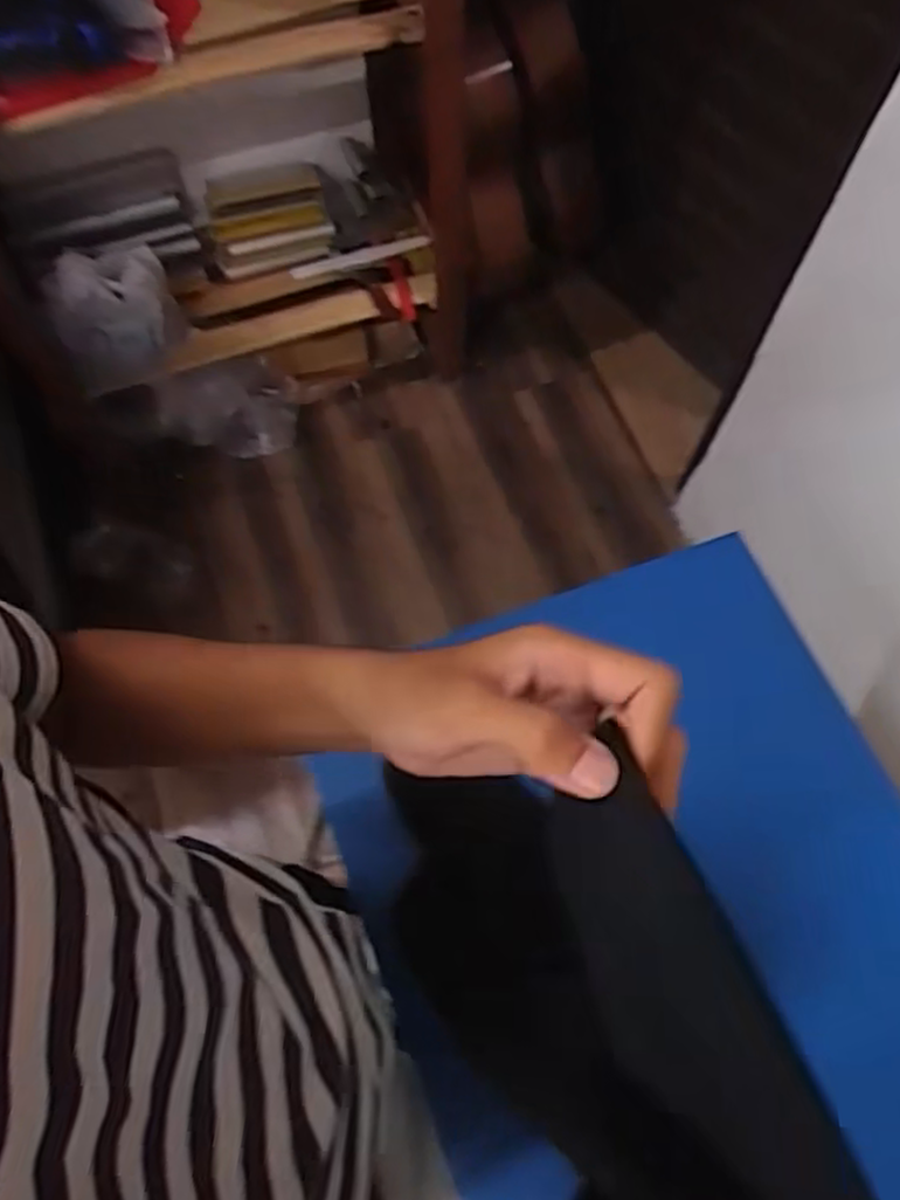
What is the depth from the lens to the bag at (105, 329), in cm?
146.4
